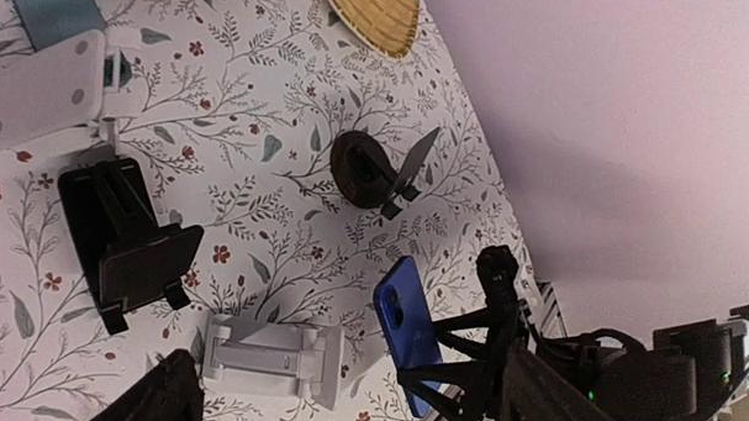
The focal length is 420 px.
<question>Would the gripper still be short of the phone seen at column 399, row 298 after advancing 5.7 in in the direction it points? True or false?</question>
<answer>True</answer>
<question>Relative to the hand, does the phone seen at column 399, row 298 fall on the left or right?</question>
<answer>Right, no doubt.</answer>
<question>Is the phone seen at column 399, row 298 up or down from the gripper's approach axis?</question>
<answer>It's down in the gripper's frame.</answer>
